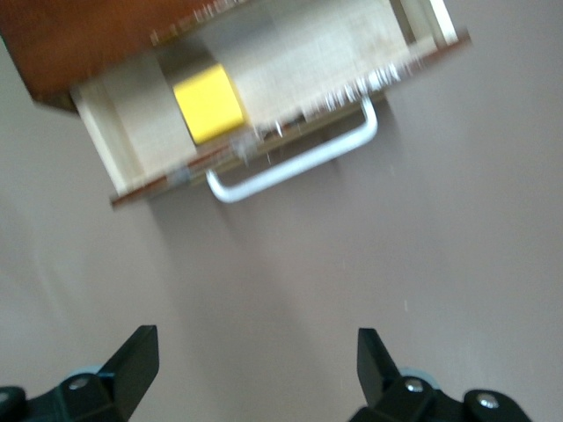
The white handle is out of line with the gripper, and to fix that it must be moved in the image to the left.
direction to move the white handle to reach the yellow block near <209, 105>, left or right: left
